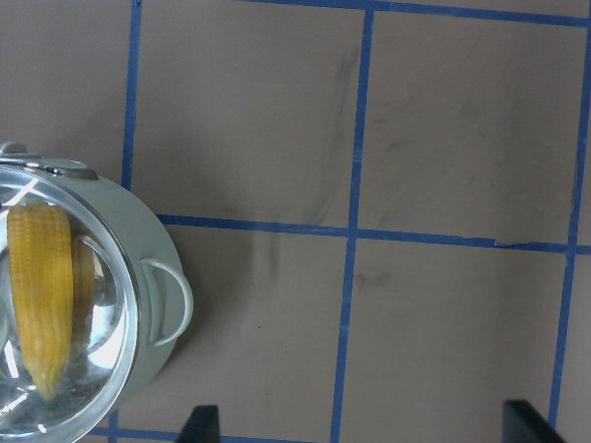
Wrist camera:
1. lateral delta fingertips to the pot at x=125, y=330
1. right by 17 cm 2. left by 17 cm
2. left by 17 cm
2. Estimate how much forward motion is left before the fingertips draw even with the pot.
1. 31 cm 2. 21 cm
2. 21 cm
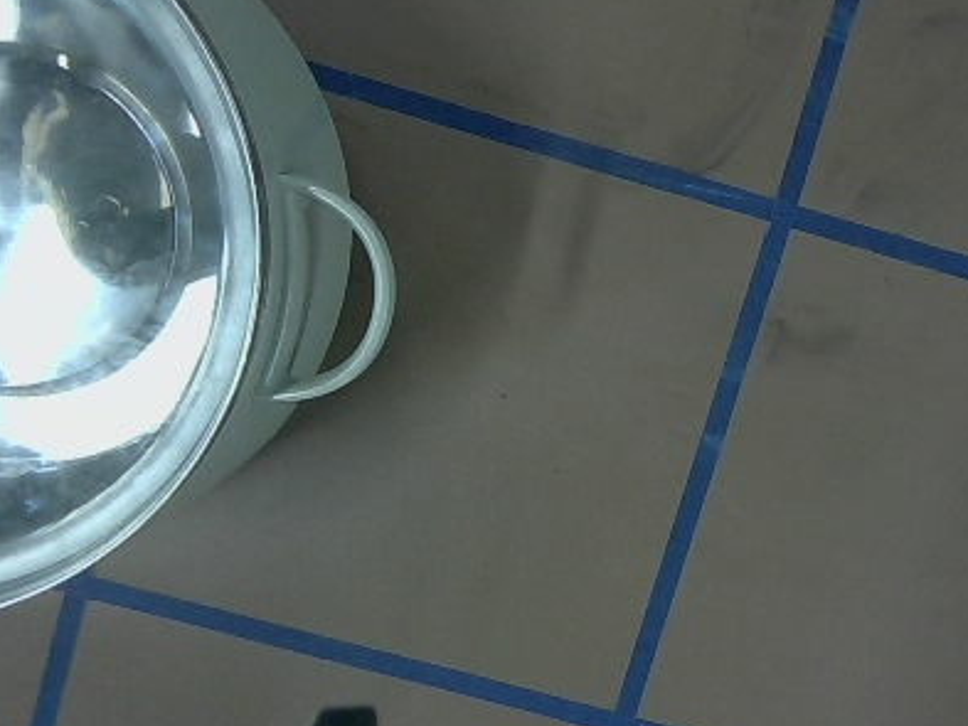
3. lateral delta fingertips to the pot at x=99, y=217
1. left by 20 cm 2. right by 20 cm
1. left by 20 cm
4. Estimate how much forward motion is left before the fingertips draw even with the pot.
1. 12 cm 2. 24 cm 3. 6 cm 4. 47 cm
2. 24 cm
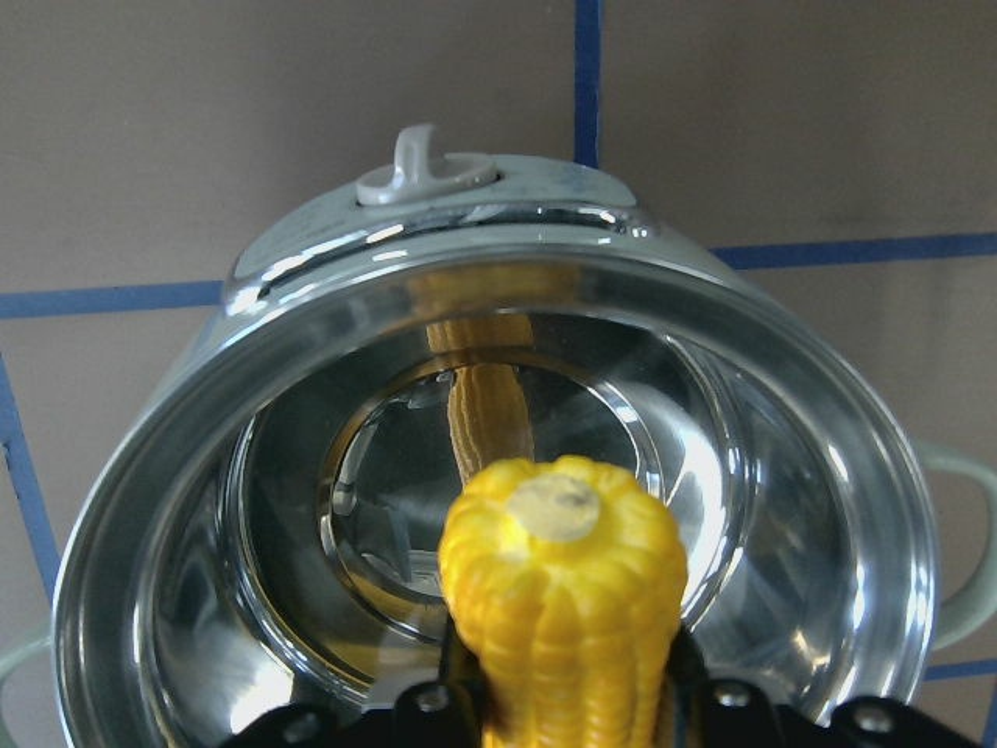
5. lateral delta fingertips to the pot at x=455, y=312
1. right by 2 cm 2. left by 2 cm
2. left by 2 cm
